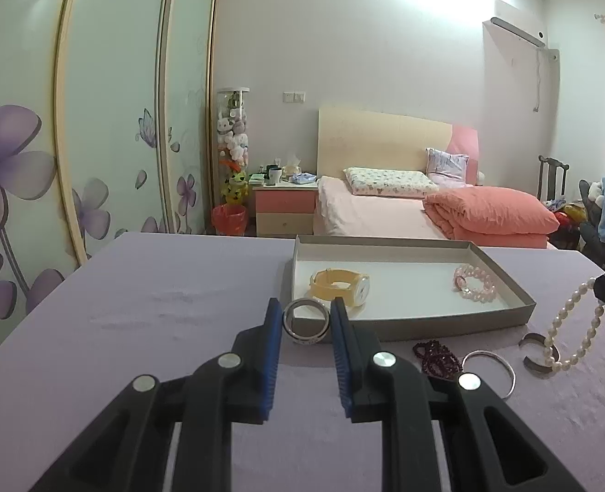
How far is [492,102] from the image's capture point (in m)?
1.979

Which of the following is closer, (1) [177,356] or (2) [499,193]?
(1) [177,356]

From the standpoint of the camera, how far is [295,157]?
2.225 metres

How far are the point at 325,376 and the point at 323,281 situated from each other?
14.7 centimetres

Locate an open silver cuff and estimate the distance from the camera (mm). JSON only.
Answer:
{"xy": [536, 354], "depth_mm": 240}

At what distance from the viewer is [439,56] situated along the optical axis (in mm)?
1837

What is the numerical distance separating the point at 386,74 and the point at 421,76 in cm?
32.6

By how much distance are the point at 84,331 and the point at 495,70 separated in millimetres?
3172

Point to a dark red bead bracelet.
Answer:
(439,354)

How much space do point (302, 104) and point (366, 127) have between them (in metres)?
0.546

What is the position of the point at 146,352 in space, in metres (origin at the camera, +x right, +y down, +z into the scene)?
(-0.166, 0.114, 0.253)

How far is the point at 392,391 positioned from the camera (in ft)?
0.210

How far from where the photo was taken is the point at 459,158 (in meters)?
2.067

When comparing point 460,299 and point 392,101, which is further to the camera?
point 392,101

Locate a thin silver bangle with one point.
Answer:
(492, 368)

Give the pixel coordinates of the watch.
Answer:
[342,288]

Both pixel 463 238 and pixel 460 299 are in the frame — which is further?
pixel 463 238

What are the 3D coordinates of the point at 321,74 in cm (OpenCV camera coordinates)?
(14.4, -135.0, 194.2)

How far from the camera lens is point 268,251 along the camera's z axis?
47.5 centimetres

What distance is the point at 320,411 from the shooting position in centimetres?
21.2

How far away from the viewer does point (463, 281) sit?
0.377 m

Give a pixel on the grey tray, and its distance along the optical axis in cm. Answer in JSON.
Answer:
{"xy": [446, 324], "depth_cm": 27.8}
